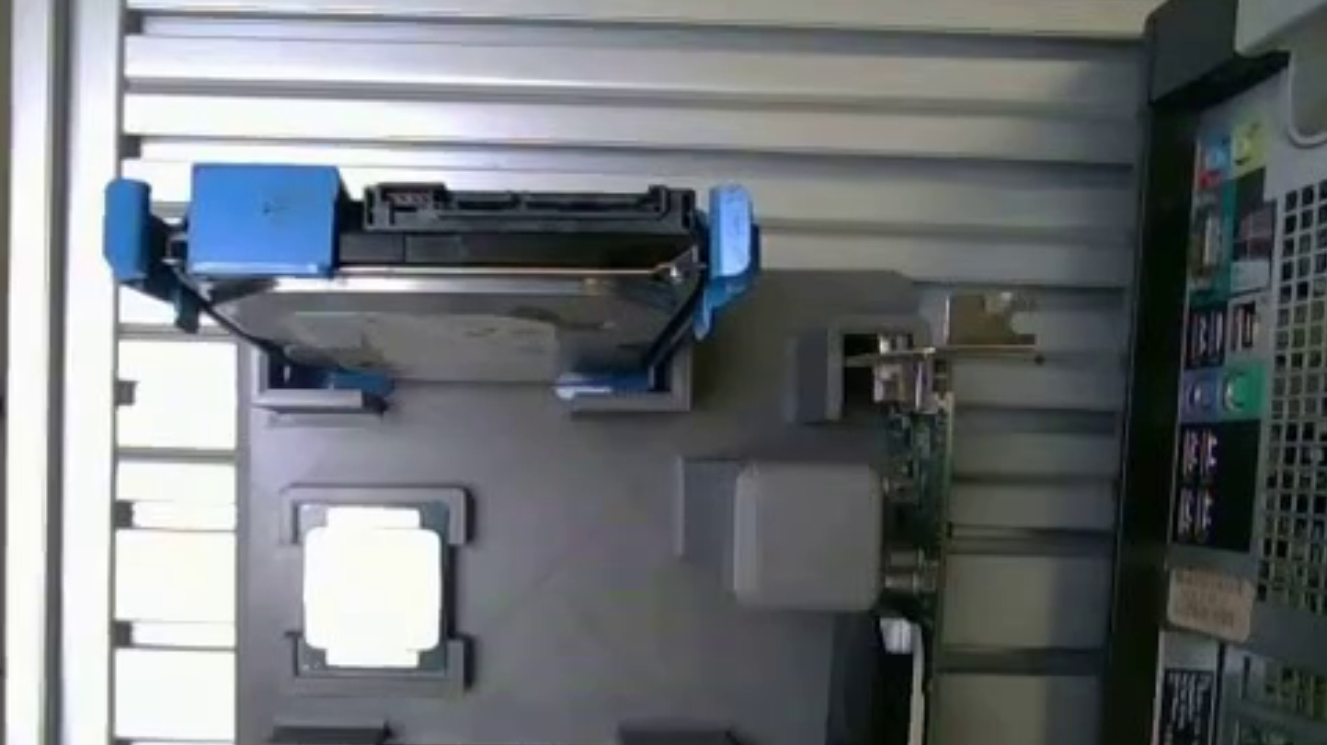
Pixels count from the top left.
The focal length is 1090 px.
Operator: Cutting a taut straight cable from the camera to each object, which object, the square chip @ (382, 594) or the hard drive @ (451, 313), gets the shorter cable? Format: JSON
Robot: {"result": "the hard drive"}
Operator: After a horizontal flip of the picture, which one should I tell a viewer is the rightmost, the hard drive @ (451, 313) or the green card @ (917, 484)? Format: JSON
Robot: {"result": "the hard drive"}
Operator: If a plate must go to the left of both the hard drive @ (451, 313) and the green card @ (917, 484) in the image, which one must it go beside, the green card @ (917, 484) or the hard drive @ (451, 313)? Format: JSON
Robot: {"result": "the hard drive"}
